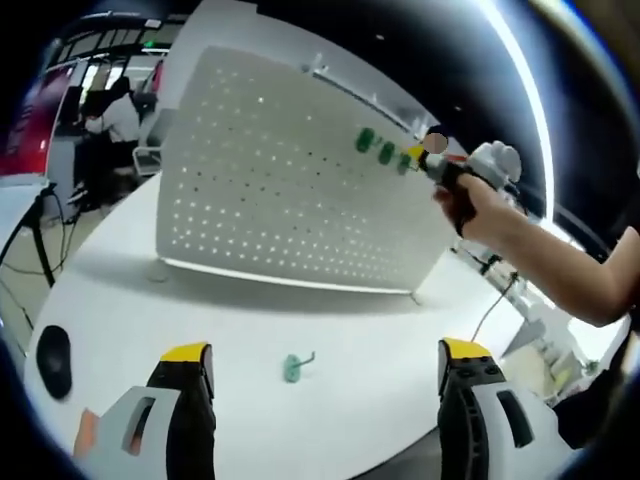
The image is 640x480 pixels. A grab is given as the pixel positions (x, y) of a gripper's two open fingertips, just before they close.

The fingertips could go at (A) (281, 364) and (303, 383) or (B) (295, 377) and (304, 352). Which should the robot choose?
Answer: B

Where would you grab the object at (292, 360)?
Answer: [[284, 355], [316, 379]]

